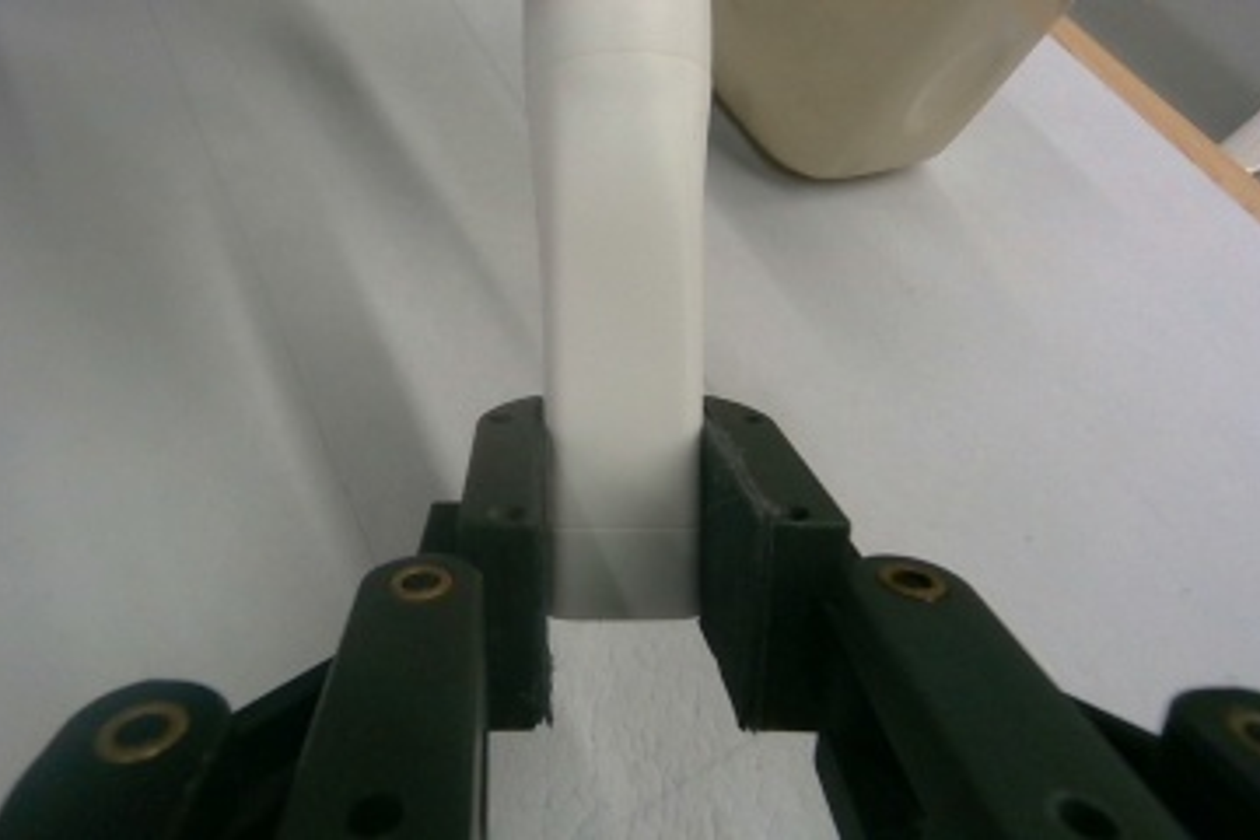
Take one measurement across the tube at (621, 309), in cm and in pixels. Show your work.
Real size: about 1.7 cm
Opposite edges: (544, 309), (701, 309)
Size in the image = 701 - 544 = 157 px
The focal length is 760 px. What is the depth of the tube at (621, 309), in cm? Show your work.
Distance = focal length * real size / size in the image = 760 * 1.7 / 157 = 8.2 cm
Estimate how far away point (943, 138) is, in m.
0.246
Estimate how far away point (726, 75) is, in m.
0.246
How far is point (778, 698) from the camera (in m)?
0.069
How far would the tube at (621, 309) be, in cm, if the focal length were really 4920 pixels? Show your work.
Distance = focal length * real size / size in the image = 4920 * 1.7 / 157 = 53.3 cm
